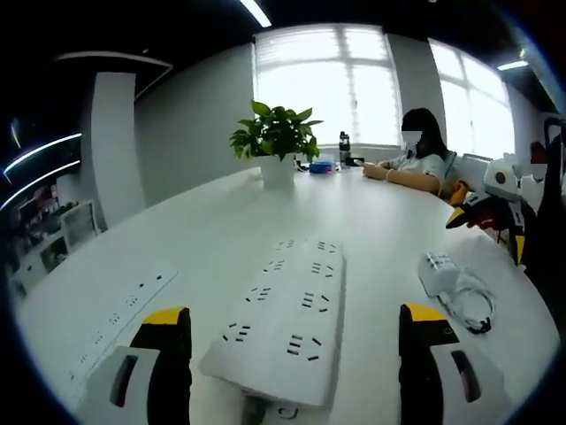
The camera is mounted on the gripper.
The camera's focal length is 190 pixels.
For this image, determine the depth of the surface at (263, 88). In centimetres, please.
188 cm.
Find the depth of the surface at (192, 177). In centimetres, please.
233 cm.
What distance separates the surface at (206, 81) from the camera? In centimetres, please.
182 cm.
